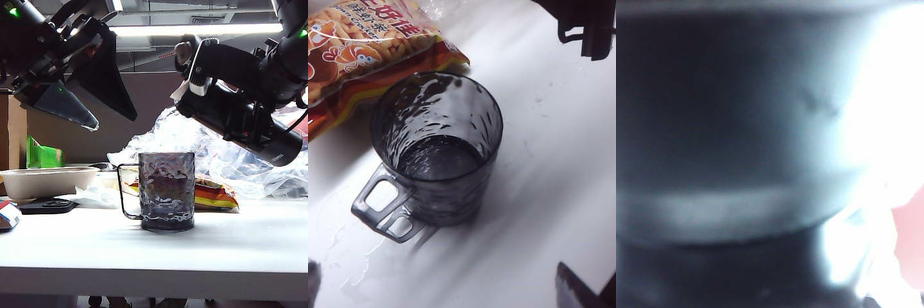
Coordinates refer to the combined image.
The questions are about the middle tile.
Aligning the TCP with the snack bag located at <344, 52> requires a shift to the left.
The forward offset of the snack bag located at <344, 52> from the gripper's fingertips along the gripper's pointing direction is 0.18 m.
